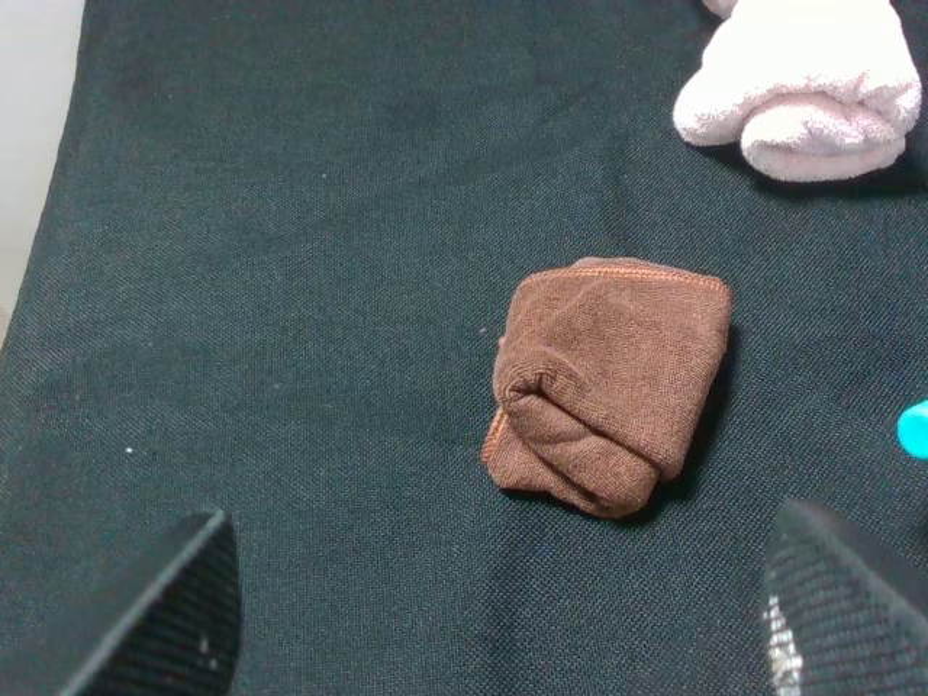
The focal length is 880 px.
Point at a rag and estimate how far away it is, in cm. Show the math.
Pixel: (609, 383)
Edge pixels: (567, 503), (637, 260)
Span in the image = sqrt((637 - 567)^2 + (503 - 260)^2) = 253 px
Real span ≈ 11.3 cm
Depth = focal length * real span / span in the image = 880 * 11.3 / 253 = 39.3 cm
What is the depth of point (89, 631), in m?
0.090
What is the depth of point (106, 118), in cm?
51.3
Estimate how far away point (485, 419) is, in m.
0.401
